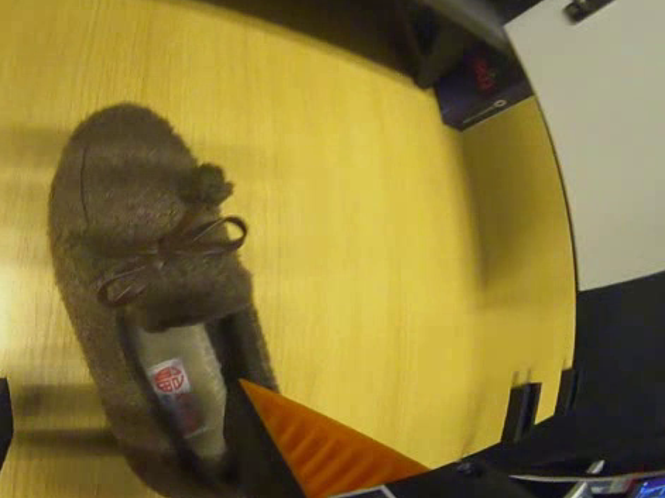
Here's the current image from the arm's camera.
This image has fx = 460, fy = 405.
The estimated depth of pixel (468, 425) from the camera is 43 centimetres.
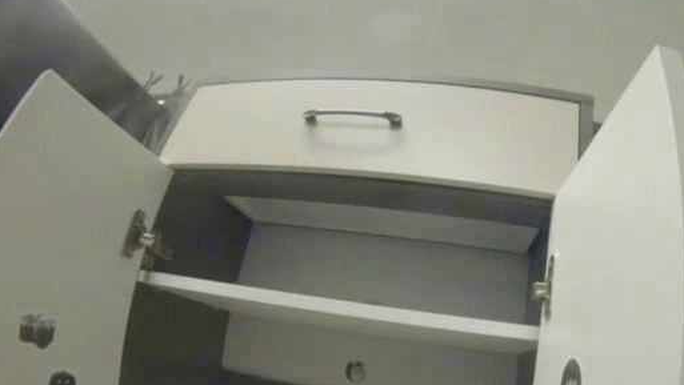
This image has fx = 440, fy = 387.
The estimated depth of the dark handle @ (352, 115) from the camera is 53 centimetres.
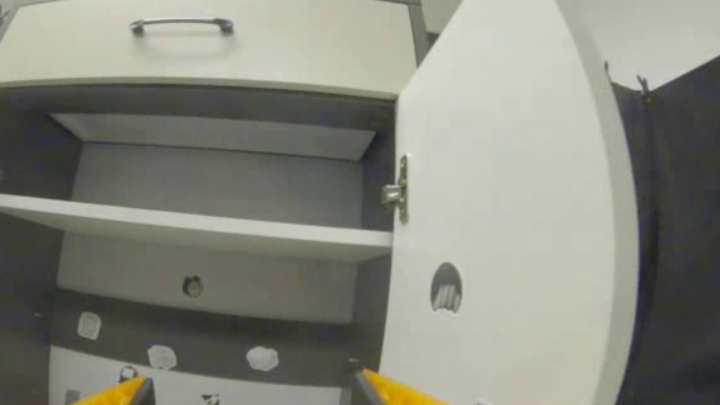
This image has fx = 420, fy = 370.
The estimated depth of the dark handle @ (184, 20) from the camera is 38 centimetres.
